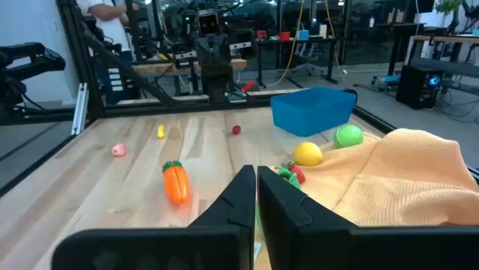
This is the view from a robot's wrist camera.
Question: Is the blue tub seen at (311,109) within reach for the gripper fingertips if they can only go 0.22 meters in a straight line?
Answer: No

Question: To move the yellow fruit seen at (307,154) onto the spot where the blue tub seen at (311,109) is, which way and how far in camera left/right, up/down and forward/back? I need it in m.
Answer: 0.038 meters to the right, 0.086 meters up, 0.101 meters forward

